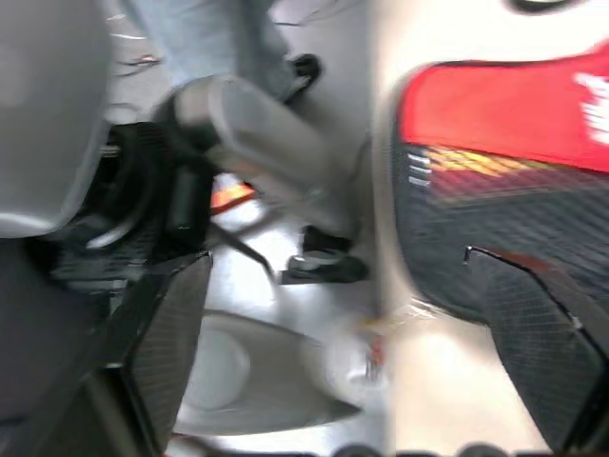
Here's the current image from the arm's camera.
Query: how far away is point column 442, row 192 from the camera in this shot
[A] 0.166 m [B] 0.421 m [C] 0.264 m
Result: [A] 0.166 m
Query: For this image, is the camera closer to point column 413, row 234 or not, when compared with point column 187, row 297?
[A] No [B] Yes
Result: [A] No
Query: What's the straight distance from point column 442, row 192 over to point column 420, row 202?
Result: 0.010 m.
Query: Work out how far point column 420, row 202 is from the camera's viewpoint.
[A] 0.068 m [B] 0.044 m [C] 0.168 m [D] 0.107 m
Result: [C] 0.168 m
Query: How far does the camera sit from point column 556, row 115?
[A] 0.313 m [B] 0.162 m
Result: [B] 0.162 m
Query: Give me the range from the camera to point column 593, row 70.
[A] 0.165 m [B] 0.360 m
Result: [A] 0.165 m
